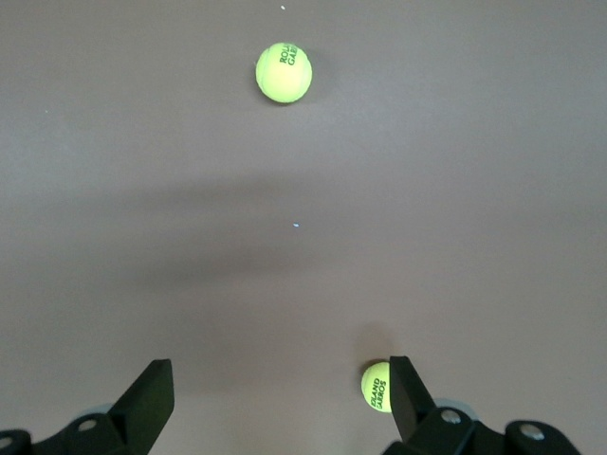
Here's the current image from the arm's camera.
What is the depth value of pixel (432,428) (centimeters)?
Approximately 9.9 centimeters

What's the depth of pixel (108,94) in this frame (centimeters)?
Approximately 47.8 centimeters

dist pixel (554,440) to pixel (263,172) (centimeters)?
Approximately 45.1 centimeters

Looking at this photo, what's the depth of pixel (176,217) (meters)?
Approximately 0.517 meters

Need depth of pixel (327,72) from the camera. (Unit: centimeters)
Approximately 48.0 centimeters

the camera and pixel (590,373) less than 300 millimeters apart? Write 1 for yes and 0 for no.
0

